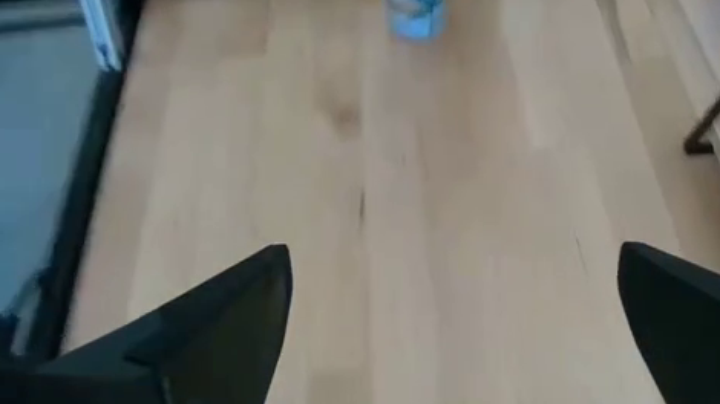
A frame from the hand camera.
What's the distance to the surface at (371,363) from the camera position? I need it in inches. A rough figure will do. Number only. 14
distance camera the surface at (540,213)
I need it in inches. A rough figure will do. Number only. 15
Depth to the surface at (2,338), please. I need it in inches. A rough figure will do. Number only. 15
How far does the surface at (642,237) lie from the point of view of this shot? I need it in inches. A rough figure will do. Number only. 14
Distance, the surface at (540,213) to the surface at (524,0)? I need it in inches. A rough figure will do. Number only. 9
How far is it from the surface at (566,207) over to the surface at (371,363)? I need it in inches. A rough figure will do. Number only. 7
Depth reading at the surface at (524,0)? I need it in inches. A rough figure will do. Number only. 19
Estimate how far from the lens the surface at (566,207) is. I need it in inches. A rough figure will do. Number only. 15
